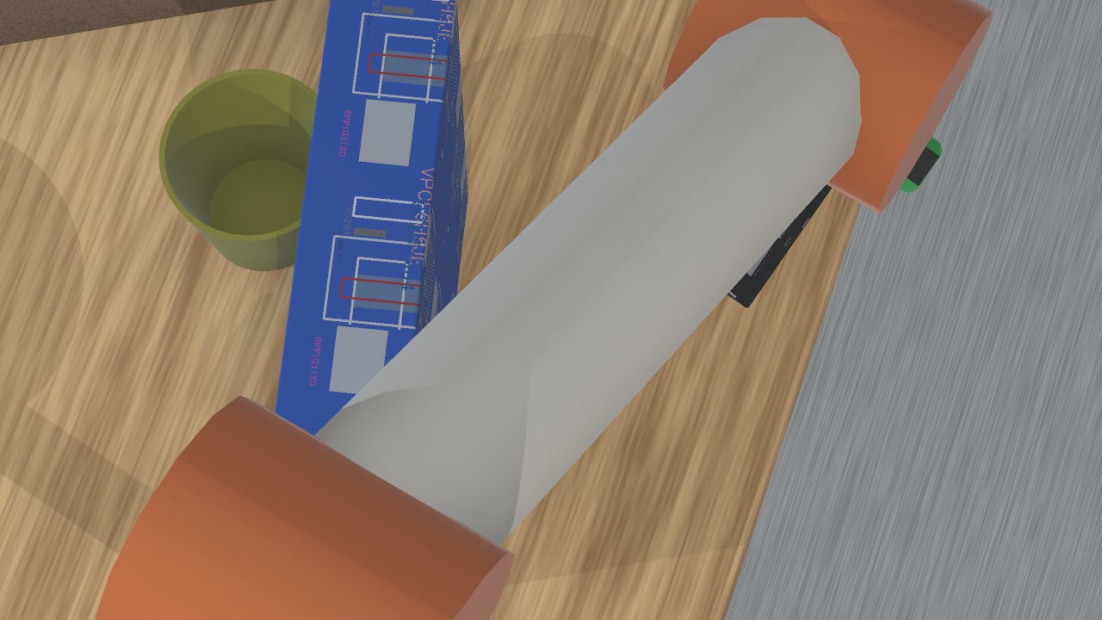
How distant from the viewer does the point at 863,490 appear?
7.590 feet

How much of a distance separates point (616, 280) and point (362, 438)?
11.2cm

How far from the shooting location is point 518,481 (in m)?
0.893

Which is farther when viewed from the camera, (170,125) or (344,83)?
(170,125)

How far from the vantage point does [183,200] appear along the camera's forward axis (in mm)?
1517

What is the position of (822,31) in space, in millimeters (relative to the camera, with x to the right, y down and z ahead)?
(95, -97, 1047)

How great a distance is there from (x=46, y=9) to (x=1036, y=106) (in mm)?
1060

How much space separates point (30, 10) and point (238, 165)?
0.446 feet

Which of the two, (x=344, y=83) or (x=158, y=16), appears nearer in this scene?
(x=344, y=83)

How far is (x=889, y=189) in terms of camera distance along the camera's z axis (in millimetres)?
1071

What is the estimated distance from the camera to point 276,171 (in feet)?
5.206

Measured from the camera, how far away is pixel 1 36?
1.601m

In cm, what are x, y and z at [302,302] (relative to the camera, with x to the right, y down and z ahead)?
(-10.6, -0.3, 128.1)

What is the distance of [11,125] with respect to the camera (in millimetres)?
1598

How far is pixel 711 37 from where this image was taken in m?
1.059

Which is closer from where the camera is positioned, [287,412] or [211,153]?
[287,412]

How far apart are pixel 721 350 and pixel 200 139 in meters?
0.291
